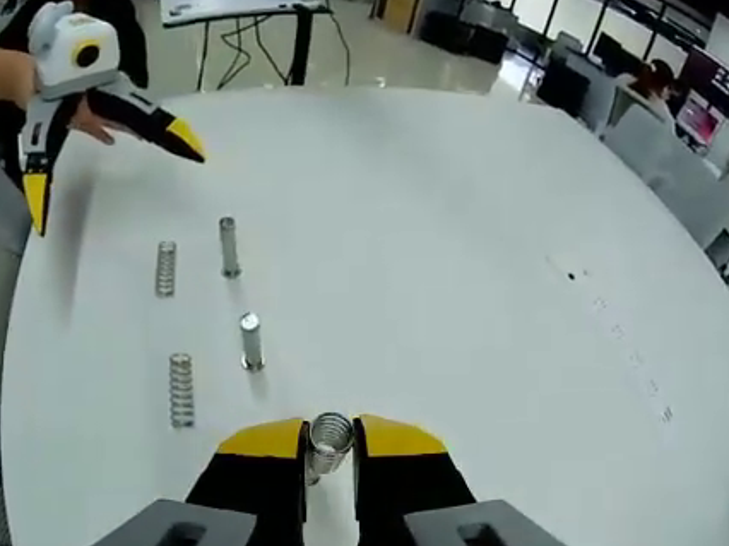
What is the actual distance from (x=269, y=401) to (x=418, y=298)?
15.5cm

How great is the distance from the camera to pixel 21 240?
0.255 m

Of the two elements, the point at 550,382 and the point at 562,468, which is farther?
the point at 550,382

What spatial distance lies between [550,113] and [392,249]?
80.0 cm

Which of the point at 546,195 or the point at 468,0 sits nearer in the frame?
the point at 546,195

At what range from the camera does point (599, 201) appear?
556mm

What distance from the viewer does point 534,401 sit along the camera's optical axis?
0.892 feet

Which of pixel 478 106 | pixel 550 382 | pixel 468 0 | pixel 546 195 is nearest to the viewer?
pixel 550 382

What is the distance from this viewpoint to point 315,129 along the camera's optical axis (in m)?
0.476

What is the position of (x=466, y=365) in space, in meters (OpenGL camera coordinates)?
(0.084, -0.075, -0.282)

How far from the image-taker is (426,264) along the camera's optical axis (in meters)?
0.347

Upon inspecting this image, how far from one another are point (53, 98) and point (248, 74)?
8.162 ft

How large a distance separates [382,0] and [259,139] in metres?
5.181

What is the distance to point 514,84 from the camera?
3972 mm

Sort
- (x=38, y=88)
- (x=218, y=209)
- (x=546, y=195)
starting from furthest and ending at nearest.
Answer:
(x=546, y=195)
(x=218, y=209)
(x=38, y=88)

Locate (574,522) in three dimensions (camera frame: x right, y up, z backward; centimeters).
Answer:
(17.6, -19.8, -20.2)

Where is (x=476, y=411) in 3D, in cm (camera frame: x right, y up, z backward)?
(8.8, -10.6, -25.7)

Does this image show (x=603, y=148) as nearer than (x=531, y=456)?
No

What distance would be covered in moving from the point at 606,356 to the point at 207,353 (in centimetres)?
38.5

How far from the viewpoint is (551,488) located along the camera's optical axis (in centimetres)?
22.1

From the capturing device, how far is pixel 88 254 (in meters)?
0.264

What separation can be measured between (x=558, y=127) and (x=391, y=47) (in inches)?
149.85

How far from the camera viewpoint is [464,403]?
0.851 feet
